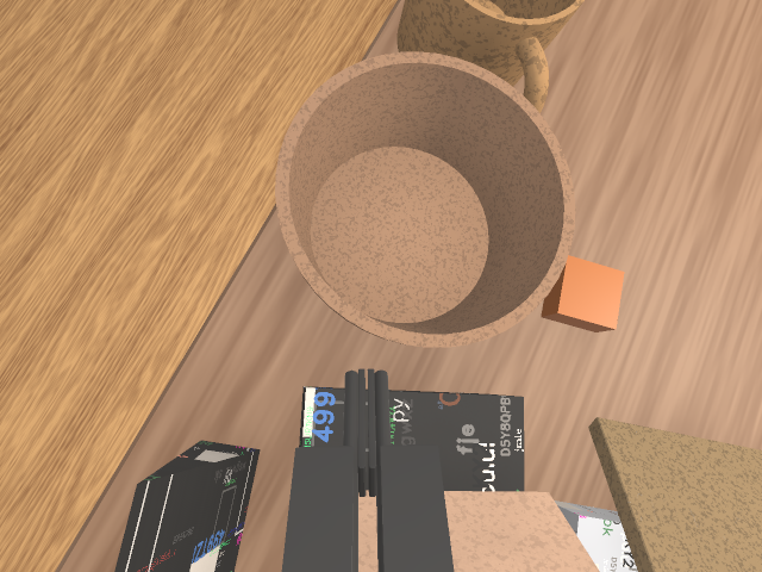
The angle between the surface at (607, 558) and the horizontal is 0°.
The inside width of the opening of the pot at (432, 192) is 0.106 m.
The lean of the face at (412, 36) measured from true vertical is 2°.
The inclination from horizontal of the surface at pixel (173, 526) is 75°.
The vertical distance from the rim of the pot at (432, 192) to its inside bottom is 0.054 m.
